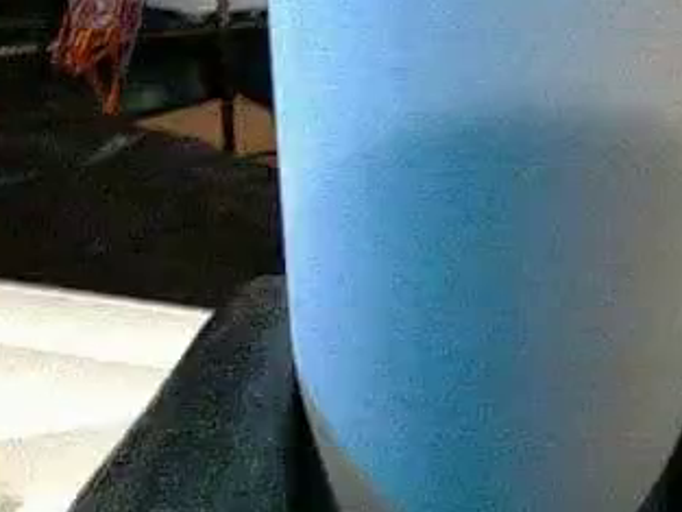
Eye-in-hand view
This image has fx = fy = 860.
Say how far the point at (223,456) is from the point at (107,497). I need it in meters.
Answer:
Just about 0.01 m.
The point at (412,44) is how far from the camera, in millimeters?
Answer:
Depth: 60 mm.
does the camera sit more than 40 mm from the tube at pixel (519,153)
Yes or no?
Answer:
Yes
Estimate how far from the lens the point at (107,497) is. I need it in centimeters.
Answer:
The point at (107,497) sits about 7 cm away.
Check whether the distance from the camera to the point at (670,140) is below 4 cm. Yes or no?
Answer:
No
